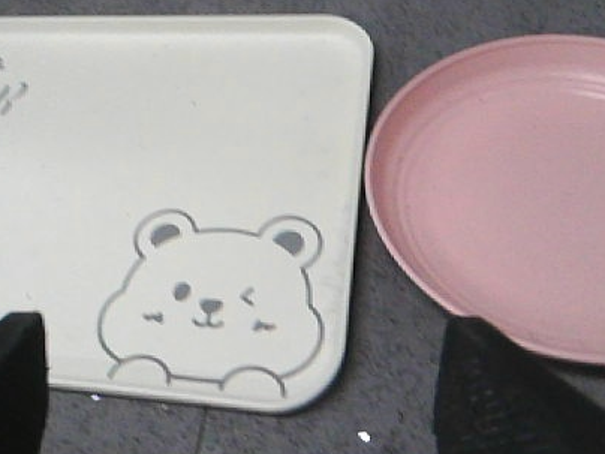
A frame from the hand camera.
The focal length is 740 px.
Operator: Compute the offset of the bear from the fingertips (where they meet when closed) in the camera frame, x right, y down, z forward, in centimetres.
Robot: (-1.8, 3.3, 25.6)
